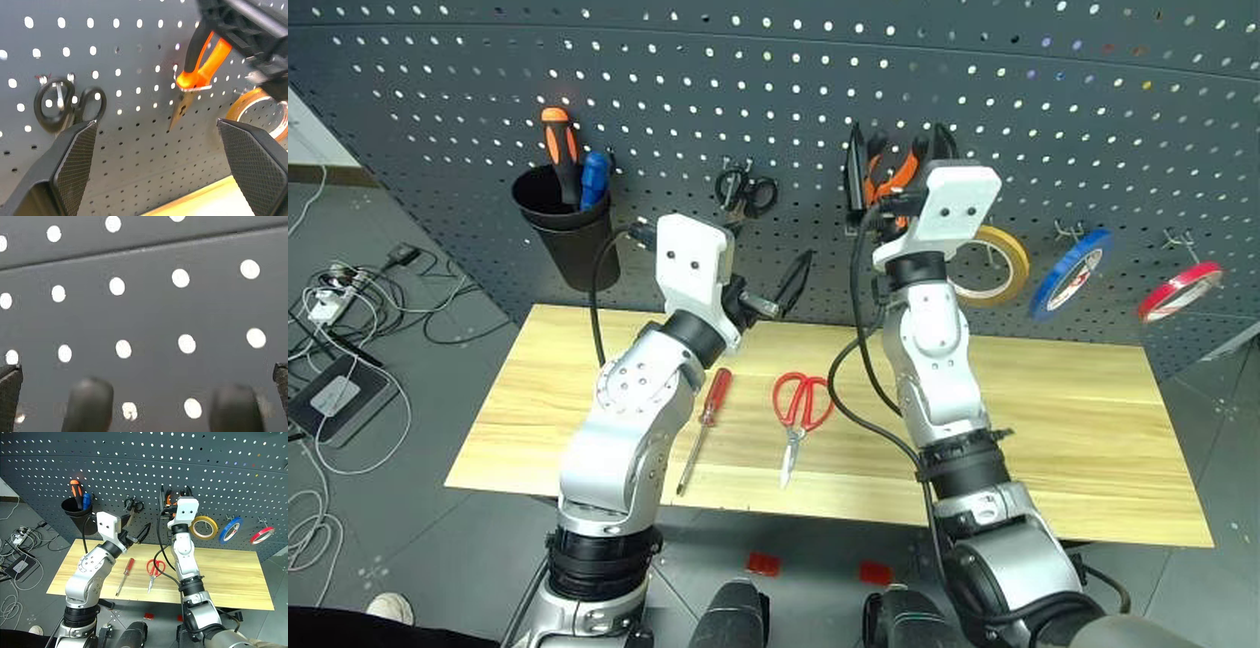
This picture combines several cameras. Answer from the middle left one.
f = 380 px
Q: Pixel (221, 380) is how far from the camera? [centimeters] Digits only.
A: 14.1
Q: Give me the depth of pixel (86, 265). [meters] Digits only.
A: 0.157
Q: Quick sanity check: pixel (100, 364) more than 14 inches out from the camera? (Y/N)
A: N
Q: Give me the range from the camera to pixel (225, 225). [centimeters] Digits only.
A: 14.9
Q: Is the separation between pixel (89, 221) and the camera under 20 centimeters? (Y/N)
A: Y
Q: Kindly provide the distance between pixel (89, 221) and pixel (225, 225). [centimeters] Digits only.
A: 5.5
